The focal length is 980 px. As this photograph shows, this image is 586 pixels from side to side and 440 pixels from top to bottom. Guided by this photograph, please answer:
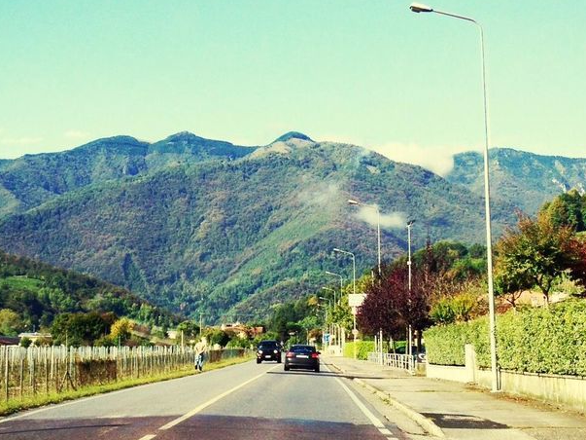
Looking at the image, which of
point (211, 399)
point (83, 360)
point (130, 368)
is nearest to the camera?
point (211, 399)

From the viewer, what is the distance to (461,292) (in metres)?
74.1

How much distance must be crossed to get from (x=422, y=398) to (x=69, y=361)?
13.5 metres

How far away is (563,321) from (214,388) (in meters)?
14.1

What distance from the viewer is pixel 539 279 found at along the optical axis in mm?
35415

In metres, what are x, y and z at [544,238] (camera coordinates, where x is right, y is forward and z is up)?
(8.75, 35.28, -0.63)

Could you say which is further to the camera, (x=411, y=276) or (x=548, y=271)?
(x=411, y=276)

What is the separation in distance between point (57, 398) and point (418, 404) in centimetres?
1001

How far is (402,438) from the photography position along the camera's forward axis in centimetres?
1726

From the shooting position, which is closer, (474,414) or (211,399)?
(474,414)

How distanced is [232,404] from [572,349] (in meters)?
8.32

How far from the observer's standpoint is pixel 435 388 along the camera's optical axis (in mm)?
35857

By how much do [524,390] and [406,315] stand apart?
1543 inches

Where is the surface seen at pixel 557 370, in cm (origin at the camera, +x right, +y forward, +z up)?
(660, 2558, -375)

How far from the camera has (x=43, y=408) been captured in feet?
79.0

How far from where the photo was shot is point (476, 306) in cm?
5197

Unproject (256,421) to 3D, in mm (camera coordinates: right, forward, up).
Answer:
(-744, 19472, -3937)

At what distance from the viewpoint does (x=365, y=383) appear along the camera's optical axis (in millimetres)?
42149

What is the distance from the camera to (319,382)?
1735 inches

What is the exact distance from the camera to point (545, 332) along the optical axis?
26788mm

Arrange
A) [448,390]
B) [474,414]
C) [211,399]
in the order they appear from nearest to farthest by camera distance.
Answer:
[474,414], [211,399], [448,390]

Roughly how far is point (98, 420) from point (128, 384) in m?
22.0

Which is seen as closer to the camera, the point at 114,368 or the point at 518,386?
the point at 518,386
